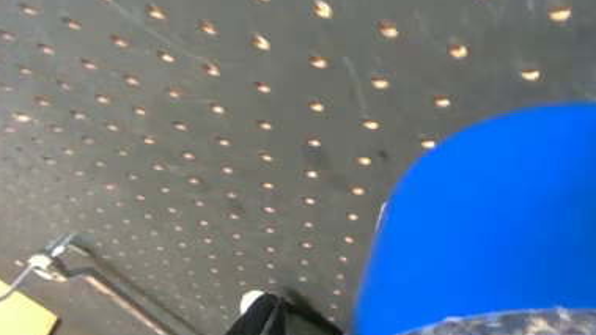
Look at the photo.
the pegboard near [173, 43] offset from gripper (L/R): left by 0.060 metres
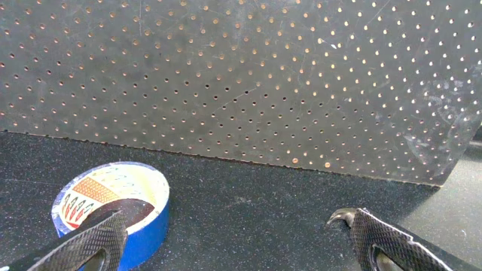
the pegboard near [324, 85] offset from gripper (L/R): right by 0.107 metres
